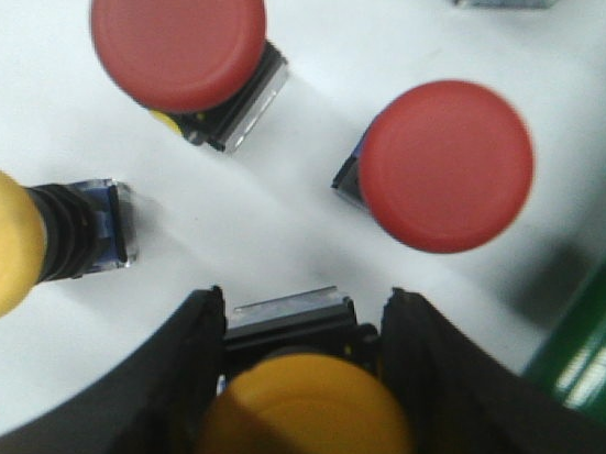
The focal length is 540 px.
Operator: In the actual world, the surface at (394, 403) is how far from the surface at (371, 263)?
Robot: It's about 3.8 inches.
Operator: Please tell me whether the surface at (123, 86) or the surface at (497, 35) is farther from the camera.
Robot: The surface at (497, 35) lies farther out.
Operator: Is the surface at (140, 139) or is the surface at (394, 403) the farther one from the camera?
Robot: Looks like the surface at (140, 139).
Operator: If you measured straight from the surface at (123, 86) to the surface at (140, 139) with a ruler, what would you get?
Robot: ~3.0 inches
